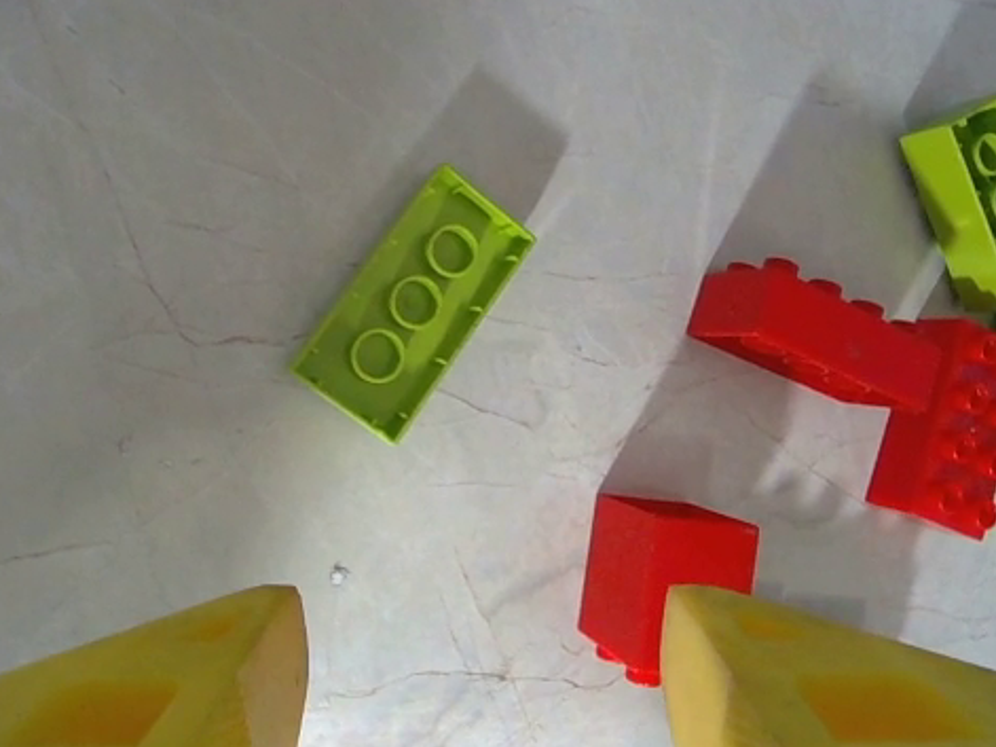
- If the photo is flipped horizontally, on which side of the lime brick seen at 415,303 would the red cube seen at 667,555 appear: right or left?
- left
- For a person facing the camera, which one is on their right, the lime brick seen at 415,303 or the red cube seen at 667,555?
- the lime brick
